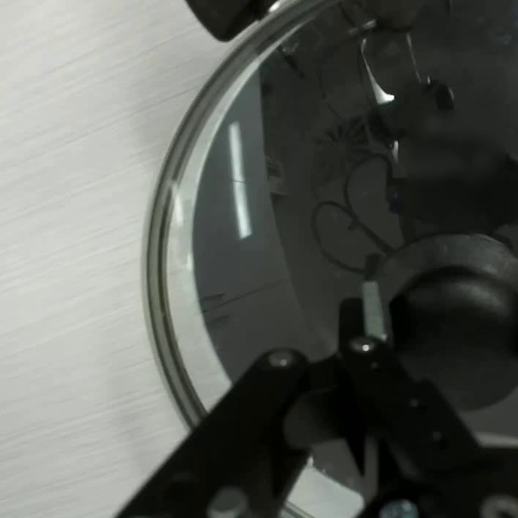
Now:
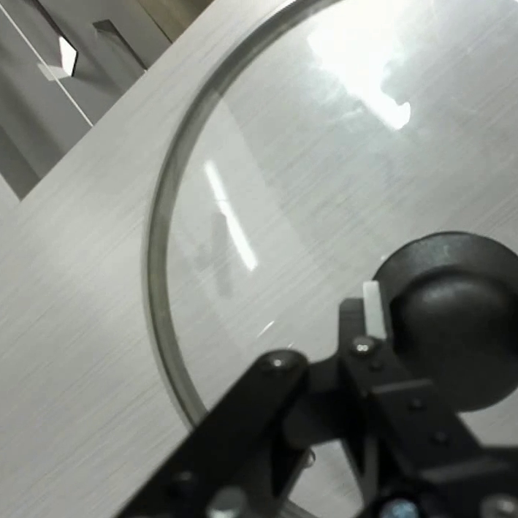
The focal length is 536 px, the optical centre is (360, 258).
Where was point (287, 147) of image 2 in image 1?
out of view
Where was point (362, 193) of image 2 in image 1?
out of view
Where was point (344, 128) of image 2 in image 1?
out of view
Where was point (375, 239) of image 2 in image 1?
out of view
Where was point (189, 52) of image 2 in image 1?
out of view
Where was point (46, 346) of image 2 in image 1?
out of view
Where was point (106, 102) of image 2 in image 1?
out of view
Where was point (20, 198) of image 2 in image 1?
out of view
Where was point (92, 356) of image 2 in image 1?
out of view
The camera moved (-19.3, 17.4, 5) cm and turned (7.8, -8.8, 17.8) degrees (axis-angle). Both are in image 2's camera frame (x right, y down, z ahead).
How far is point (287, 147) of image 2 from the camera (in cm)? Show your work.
In image 1: out of view, so can't triangulate
Depth ≈ 36.4 cm
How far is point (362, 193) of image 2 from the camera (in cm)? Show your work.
In image 1: out of view, so can't triangulate
Depth ≈ 35.6 cm
